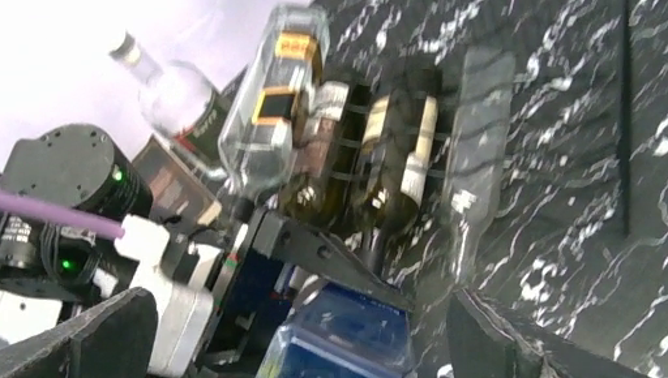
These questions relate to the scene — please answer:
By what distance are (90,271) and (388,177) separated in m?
0.313

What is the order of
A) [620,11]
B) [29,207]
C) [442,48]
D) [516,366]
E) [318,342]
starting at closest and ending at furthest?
[516,366] < [318,342] < [29,207] < [620,11] < [442,48]

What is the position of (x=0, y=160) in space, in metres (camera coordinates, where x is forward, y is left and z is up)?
(0.796, 0.470, 0.039)

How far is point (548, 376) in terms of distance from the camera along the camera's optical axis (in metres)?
0.084

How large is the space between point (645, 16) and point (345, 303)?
0.530 meters

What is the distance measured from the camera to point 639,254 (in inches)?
19.88

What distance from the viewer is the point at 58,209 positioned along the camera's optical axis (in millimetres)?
287

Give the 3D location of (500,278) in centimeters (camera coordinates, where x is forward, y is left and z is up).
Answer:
(54.9, -16.3, -8.8)

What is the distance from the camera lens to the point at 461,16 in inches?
29.78

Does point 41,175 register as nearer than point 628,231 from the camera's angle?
Yes

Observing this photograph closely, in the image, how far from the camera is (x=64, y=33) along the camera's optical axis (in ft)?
2.512

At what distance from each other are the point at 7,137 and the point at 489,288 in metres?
0.673

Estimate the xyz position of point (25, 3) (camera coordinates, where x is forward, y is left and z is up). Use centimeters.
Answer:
(72.1, 38.6, 23.2)

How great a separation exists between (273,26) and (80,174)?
1.191ft

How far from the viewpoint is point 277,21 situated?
619mm

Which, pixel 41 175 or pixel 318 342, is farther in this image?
pixel 41 175

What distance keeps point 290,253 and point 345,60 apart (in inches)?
21.53

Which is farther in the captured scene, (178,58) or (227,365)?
(178,58)

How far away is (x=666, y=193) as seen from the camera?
523mm

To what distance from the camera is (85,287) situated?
0.355m

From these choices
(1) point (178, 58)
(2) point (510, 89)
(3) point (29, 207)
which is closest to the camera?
(3) point (29, 207)

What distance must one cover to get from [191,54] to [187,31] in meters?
0.035

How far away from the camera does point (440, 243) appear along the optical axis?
0.598m
